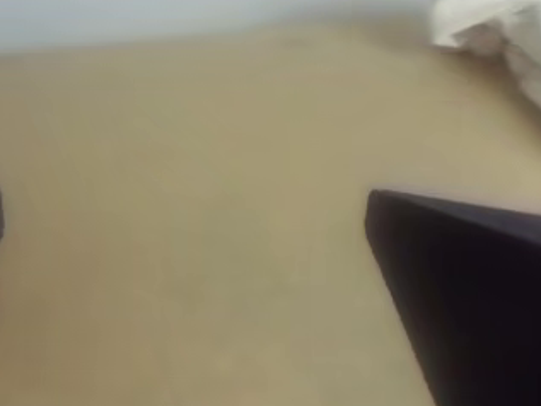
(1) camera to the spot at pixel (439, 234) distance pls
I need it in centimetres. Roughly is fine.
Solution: 9 cm.
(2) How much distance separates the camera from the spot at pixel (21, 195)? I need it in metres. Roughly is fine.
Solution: 0.36 m.
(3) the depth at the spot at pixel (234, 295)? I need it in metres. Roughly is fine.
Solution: 0.28 m.
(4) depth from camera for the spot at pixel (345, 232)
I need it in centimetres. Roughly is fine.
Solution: 30 cm.
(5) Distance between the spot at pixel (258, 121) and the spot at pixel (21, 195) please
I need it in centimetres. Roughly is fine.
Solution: 17 cm.
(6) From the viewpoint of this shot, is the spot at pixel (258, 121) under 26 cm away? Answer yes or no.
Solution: No.
